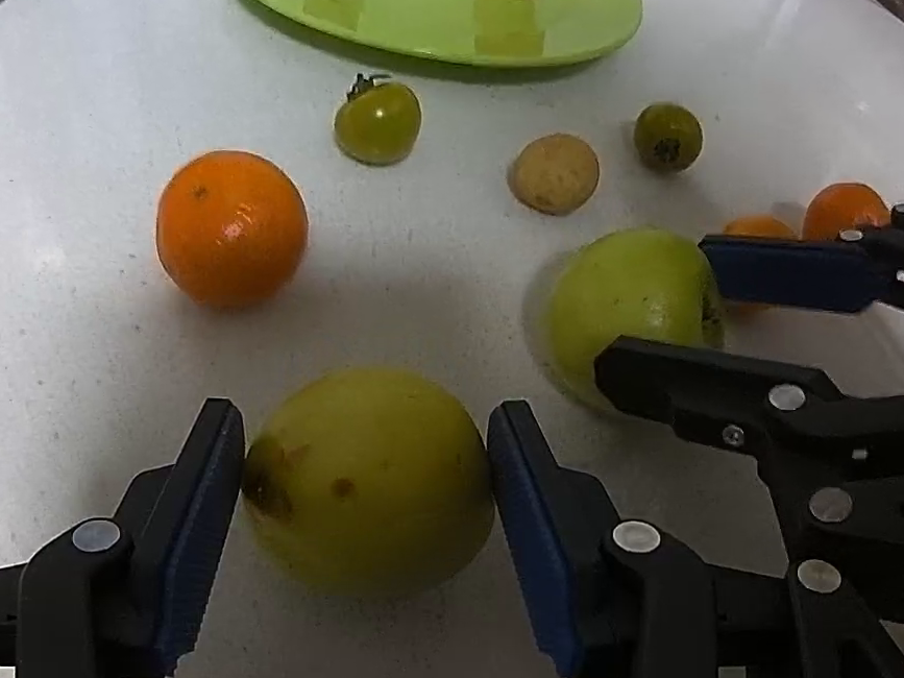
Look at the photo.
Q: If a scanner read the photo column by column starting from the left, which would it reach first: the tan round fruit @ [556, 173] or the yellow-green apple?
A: the yellow-green apple
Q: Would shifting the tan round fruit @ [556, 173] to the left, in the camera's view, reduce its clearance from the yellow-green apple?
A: yes
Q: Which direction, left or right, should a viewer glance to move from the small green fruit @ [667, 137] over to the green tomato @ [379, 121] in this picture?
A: left
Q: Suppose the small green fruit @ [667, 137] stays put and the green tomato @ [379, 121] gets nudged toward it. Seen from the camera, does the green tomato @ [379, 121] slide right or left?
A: right
